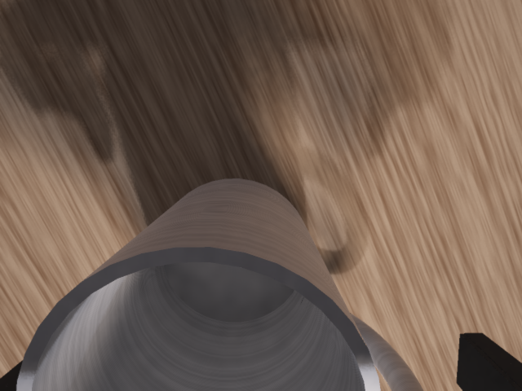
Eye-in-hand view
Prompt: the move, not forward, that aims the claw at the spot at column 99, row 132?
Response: left: 76 mm, up: 64 mm

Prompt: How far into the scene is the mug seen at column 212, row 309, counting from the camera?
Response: 180 mm

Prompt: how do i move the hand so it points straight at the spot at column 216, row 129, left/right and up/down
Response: left: 22 mm, up: 65 mm

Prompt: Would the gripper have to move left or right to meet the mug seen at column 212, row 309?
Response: left

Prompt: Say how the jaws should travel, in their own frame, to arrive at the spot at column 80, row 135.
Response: left: 85 mm, up: 62 mm, forward: 79 mm

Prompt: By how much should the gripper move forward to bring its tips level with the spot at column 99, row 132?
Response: 79 mm

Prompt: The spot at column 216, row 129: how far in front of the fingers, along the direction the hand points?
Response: 79 mm

